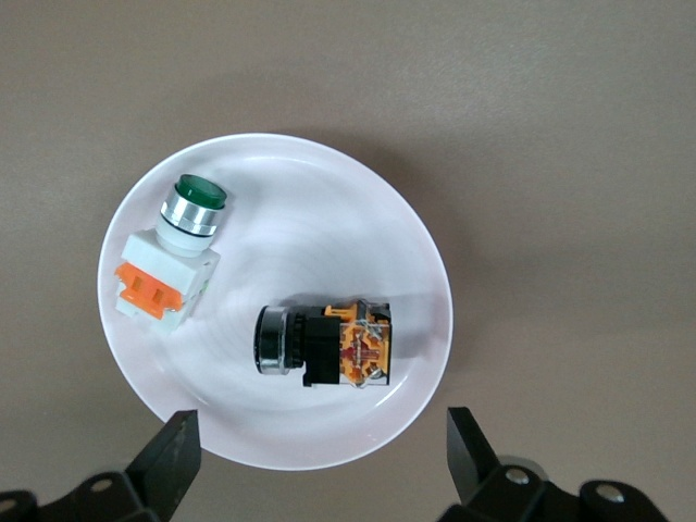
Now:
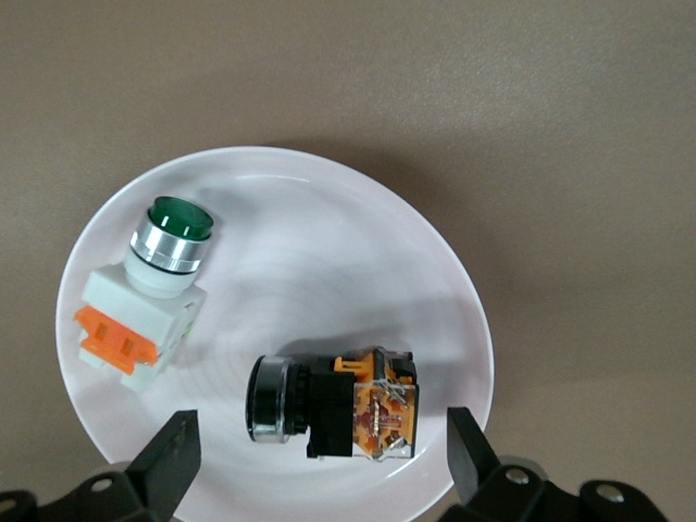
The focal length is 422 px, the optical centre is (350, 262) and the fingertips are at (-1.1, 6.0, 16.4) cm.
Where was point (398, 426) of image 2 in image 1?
[376, 359]
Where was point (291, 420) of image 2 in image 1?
[290, 355]
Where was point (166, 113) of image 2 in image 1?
[188, 107]
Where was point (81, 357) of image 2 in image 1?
[118, 307]
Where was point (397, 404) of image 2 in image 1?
[375, 340]
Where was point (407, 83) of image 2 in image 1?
[382, 82]
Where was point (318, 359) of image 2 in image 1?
[311, 308]
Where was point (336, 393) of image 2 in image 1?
[326, 332]
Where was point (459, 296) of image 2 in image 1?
[426, 257]
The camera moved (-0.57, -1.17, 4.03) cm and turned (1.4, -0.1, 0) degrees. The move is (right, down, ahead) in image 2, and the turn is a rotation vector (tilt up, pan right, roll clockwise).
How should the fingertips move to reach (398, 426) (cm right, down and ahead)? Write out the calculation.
Match in image 1: (376, 359)
Lens distortion: small
With the camera's turn undone = (376, 359) rotated by (-1.4, 0.1, 0) degrees = (377, 370)
Parallax in y = 370 - 426 = -56 px
Pixels from centre = 370 - 262 = 108 px
Depth = (focal length · move down - pixels from centre · move ahead) / parallax = (422 · (-1.17) - 108 · 4.03) / (-56) = (-493.74 - 435.24) / (-56) = -928.98 / (-56) = 16.6 cm
Right of the camera = (x - centre x) · depth / focal length = (398 - 350) · 16.6 / 422 = 1.9 cm
Down from the camera = (y - centre y) · depth / focal length = (426 - 262) · 16.6 / 422 = 6.5 cm
Offset = (right, down, depth) - fingertips = (1.9, 6.5, 16.6) - (-1.1, 6.0, 16.4) = (3.0, 0.5, 0.2) cm
Between the fingers? maybe
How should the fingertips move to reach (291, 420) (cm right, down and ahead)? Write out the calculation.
Match in image 1: (290, 355)
Lens distortion: small
With the camera's turn undone = (290, 355) rotated by (-1.4, 0.1, 0) degrees = (290, 366)
Parallax in y = 366 - 420 = -54 px
Pixels from centre = 366 - 262 = 104 px
Depth = (focal length · move down - pixels from centre · move ahead) / parallax = (422 · (-1.17) - 104 · 4.03) / (-54) = (-493.74 - 419.12) / (-54) = -912.86 / (-54) = 16.9 cm
Right of the camera = (x - centre x) · depth / focal length = (291 - 350) · 16.9 / 422 = -2.4 cm
Down from the camera = (y - centre y) · depth / focal length = (420 - 262) · 16.9 / 422 = 6.3 cm
Offset = (right, down, depth) - fingertips = (-2.4, 6.3, 16.9) - (-1.1, 6.0, 16.4) = (-1.3, 0.3, 0.5) cm
Between the fingers? yes
